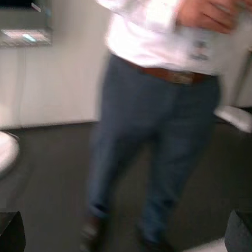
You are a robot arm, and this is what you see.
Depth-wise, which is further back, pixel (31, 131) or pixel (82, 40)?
Pixel (31, 131)

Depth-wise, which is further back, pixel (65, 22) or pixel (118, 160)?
Pixel (65, 22)

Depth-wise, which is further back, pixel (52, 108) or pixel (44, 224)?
Pixel (52, 108)

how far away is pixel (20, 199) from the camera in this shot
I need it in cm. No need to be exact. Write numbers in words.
One hundred forty centimetres

